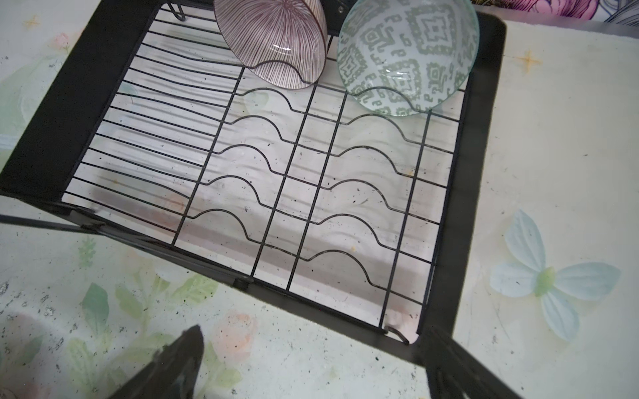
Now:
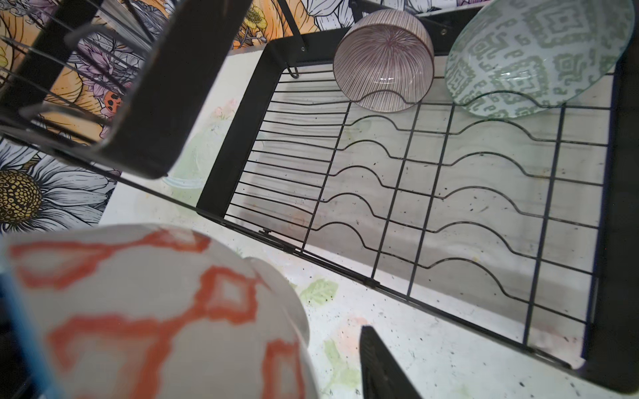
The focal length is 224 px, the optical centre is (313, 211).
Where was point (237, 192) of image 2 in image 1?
[85, 162]
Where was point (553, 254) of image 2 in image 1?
[410, 244]
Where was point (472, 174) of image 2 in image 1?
[357, 166]
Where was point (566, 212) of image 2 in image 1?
[422, 208]
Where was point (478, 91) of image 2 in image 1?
[368, 83]
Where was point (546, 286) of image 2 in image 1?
[402, 272]
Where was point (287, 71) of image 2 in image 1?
[167, 7]
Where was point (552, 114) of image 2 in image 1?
[421, 118]
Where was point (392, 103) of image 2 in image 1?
[290, 79]
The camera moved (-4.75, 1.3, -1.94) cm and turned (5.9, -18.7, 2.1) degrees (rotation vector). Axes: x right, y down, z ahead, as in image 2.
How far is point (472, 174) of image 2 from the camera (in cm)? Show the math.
Same point in image 1: (357, 166)
Lens distortion: small
With the camera's turn undone = (357, 166) rotated by (-5.9, 18.7, -2.1) degrees = (438, 182)
Disparity in x = 438 - 472 = -34 px
Pixels from centre = 438 - 313 = 125 px
Depth = (focal length × move right - pixels from centre × move ahead) / disparity = (224 × (-4.75) - 125 × (-1.94)) / (-34) = (-1064 - (-242.5)) / (-34) = -821.5 / (-34) = 24.2 cm
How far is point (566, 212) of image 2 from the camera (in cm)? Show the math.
Same point in image 1: (422, 208)
Lens distortion: small
With the camera's turn undone = (422, 208) rotated by (-5.9, 18.7, -2.1) degrees = (535, 227)
Disparity in x = 535 - 566 = -31 px
Pixels from centre = 535 - 313 = 222 px
Depth = (focal length × move right - pixels from centre × move ahead) / disparity = (224 × (-4.75) - 222 × (-1.94)) / (-31) = (-1064 - (-430.68)) / (-31) = -633.32 / (-31) = 20.4 cm
